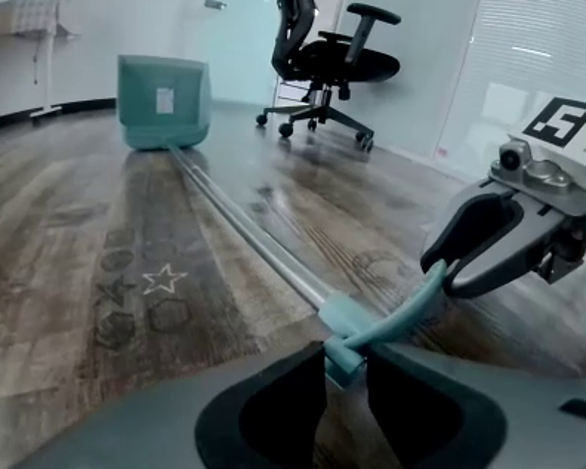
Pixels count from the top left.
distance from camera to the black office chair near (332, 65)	88.3 cm
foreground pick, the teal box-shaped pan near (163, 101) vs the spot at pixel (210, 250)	The spot at pixel (210, 250)
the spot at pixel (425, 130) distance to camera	102.8 cm
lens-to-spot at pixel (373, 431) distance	9.2 cm
